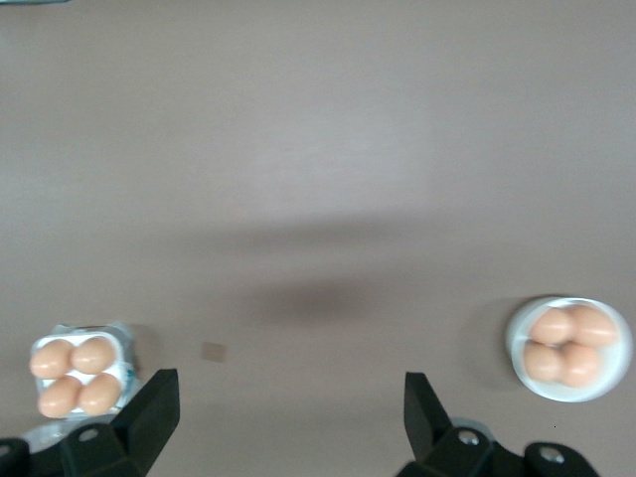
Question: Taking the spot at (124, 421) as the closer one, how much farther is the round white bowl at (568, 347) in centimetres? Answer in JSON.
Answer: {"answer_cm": 31.8}

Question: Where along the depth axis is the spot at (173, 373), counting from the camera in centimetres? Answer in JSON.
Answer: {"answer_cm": 14.4}

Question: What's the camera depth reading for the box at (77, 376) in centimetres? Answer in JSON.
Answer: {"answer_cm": 44.2}

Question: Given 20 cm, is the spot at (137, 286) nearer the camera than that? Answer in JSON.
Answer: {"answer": false}

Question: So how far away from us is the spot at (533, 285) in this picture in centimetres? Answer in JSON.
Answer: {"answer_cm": 45.7}

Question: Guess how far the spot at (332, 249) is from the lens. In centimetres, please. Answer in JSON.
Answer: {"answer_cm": 45.5}

